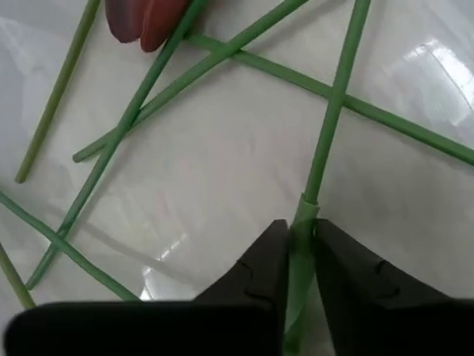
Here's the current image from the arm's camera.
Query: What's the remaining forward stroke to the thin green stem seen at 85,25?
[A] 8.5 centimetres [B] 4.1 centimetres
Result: A
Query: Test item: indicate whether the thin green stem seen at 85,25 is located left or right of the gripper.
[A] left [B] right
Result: A
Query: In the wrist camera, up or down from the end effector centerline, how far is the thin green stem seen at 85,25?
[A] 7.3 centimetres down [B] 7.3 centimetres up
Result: B
